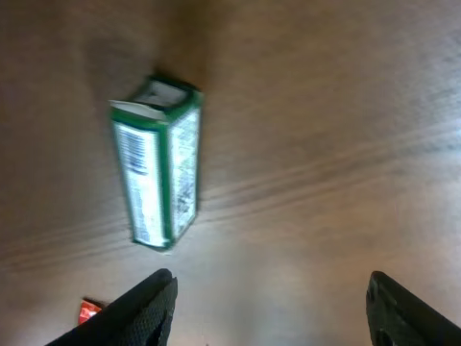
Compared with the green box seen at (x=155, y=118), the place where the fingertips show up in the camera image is lower.
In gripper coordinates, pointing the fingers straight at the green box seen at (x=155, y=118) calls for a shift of 4.7 cm to the left and 3.8 cm up.
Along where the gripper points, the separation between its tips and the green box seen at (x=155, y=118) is 5.3 cm.
